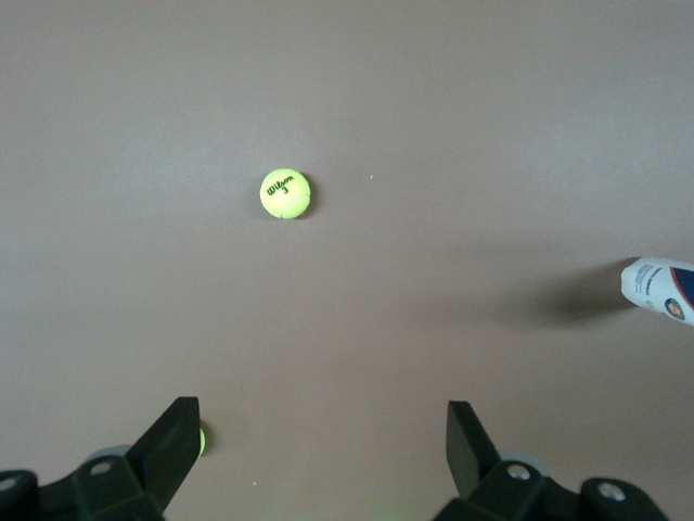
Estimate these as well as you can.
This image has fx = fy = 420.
Query: Range to pixel [519, 174], in cm?
Result: 59.8 cm
Query: closer to camera: pixel [480, 195] or pixel [50, 498]?
Result: pixel [50, 498]
Query: Please tell me the depth of pixel [637, 256] as seen from the camera. [cm]
Result: 60.9 cm
Query: What is the distance between the camera and pixel [316, 366], in cm?
Result: 65.7 cm
Query: What distance separates pixel [50, 498] from pixel [316, 366], in cm?
Result: 56.6 cm
Query: Give me the depth of pixel [30, 166]. [cm]
Result: 63.1 cm
